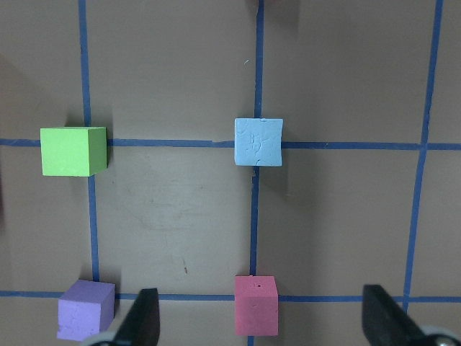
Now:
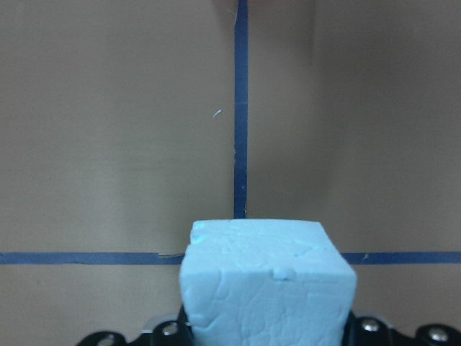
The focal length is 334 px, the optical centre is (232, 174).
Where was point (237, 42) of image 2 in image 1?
[258, 23]
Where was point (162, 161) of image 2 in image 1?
[216, 88]
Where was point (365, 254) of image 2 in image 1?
[326, 142]
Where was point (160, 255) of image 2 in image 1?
[213, 142]
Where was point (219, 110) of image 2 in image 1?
[247, 60]
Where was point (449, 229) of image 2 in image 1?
[373, 129]
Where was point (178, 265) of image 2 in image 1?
[223, 148]
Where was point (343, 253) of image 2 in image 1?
[314, 142]
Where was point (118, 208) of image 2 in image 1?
[191, 114]
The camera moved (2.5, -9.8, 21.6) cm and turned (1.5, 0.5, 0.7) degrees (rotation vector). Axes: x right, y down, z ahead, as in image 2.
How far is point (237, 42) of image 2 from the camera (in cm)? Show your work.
Match in image 1: (258, 23)
Lens distortion: small
With the camera's turn undone = (258, 23) rotated by (-1.5, -0.5, -0.7) degrees = (253, 33)
Shift in x = 253 - 237 = 16 px
Pixels from centre = 253 - 232 = 21 px
Depth = (focal length · move right - pixels from centre · move ahead) / shift = (334 · 2.5 - 21 · 21.6) / 16 = (835 - 453.6) / 16 = 381.4 / 16 = 23.8 cm
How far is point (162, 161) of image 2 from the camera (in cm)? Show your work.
Match in image 1: (216, 88)
Lens distortion: small
With the camera's turn undone = (216, 88) rotated by (-1.5, -0.5, -0.7) degrees = (212, 97)
Shift in y = 97 - 161 = -64 px
Pixels from centre = 97 - 174 = -77 px
Depth = (focal length · move down - pixels from centre · move ahead) / shift = (334 · (-9.8) - (-77) · 21.6) / (-64) = (-3273.2 - (-1663.2)) / (-64) = -1610 / (-64) = 25.2 cm
